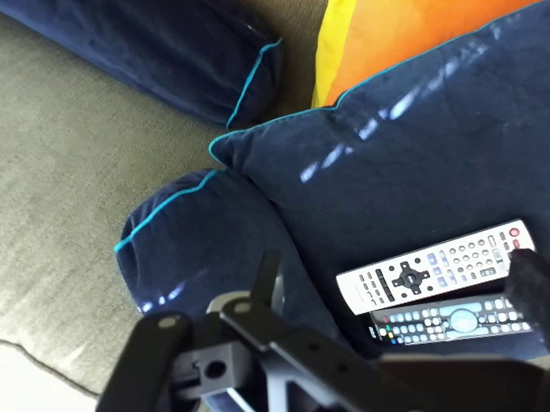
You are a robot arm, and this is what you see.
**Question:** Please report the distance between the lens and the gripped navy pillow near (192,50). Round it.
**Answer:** 54 cm, roughly.

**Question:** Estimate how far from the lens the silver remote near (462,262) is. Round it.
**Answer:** Estimated at 39 cm.

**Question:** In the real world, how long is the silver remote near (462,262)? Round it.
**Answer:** I make the silver remote near (462,262) about 19 cm.

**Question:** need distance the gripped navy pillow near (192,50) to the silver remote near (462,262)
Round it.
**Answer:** About 42 cm.

